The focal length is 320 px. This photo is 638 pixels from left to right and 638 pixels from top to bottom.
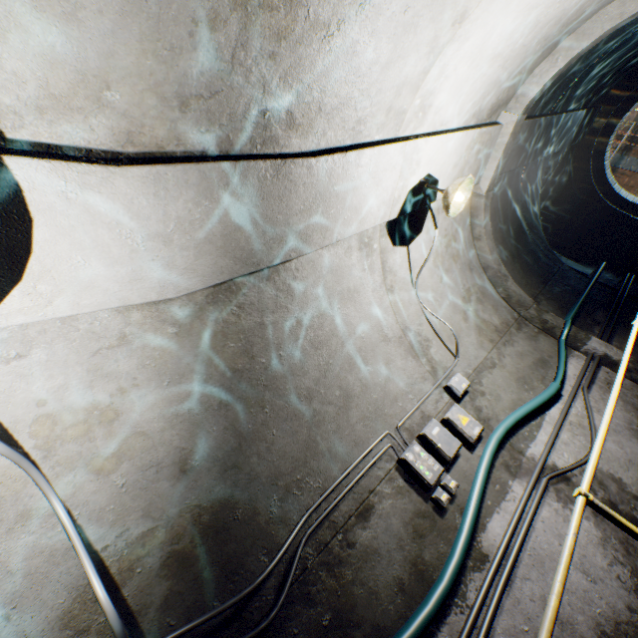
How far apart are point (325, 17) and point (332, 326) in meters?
2.45

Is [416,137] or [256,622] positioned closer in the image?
[256,622]

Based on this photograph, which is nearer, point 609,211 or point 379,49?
point 379,49

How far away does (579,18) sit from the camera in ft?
11.2

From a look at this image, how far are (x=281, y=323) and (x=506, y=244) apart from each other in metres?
5.44

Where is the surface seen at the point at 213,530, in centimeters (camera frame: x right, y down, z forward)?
(-77, 156, 235)

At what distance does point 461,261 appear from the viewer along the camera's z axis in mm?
5234

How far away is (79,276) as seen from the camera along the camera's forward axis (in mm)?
1648

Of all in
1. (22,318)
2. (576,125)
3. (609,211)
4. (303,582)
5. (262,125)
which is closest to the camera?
(22,318)

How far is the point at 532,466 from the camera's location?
356 centimetres

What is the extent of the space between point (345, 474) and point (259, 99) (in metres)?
3.03

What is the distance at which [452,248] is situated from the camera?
5.07 metres

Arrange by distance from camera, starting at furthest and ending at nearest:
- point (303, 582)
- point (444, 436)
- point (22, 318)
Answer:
point (444, 436) > point (303, 582) > point (22, 318)

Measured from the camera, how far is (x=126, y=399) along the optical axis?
213 centimetres

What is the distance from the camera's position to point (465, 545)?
276cm

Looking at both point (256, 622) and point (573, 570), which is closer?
point (256, 622)

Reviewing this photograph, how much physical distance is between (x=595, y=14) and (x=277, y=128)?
4.19 meters

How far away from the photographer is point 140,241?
5.82 ft

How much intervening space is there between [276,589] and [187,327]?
2.05m

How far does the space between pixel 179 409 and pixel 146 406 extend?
25 centimetres

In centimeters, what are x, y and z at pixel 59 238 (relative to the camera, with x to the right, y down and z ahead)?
(-122, -38, 150)

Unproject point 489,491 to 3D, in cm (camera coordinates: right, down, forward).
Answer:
(176, 178, 329)

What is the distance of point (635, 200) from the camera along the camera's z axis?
9125mm
